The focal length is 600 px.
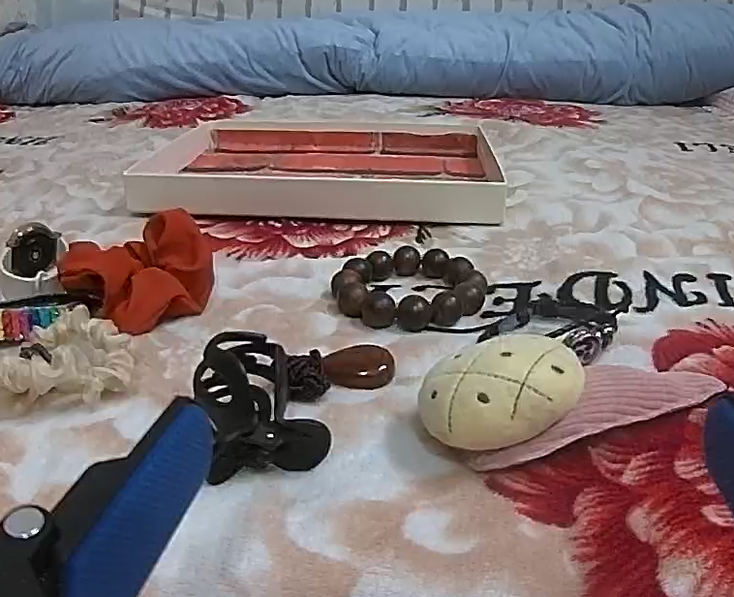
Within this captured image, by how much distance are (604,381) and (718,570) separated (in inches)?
3.56

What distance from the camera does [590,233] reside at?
437 mm

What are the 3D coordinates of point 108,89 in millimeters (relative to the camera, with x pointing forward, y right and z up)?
(1090, -542, 403)

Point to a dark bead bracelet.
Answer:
[410,284]

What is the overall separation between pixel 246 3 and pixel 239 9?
2.4cm

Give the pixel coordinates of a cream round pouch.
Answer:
(502,379)

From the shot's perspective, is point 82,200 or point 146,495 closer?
point 146,495

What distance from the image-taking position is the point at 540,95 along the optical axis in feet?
3.282

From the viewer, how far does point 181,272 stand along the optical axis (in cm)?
33.3

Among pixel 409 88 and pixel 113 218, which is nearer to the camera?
pixel 113 218

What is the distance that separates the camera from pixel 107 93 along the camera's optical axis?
1093 mm

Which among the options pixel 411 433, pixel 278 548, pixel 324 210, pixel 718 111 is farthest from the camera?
pixel 718 111

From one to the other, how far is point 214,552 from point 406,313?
0.589 feet

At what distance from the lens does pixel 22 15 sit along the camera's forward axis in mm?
1311

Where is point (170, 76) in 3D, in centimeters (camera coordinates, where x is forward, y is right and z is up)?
(107.0, -39.6, 41.9)

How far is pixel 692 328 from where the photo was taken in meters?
0.296

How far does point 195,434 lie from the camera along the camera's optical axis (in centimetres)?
11.0

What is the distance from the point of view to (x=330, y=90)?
3.493 feet

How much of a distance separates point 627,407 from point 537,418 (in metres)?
0.045
